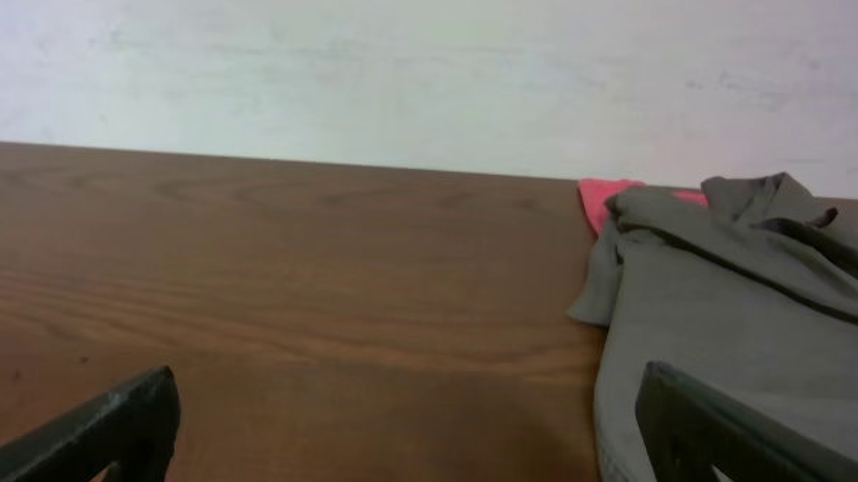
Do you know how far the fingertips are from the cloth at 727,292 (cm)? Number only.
33.1
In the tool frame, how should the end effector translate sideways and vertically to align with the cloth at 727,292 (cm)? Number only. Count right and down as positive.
(23.0, 10.6)
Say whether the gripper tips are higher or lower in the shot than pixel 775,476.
higher
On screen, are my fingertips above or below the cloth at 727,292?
below
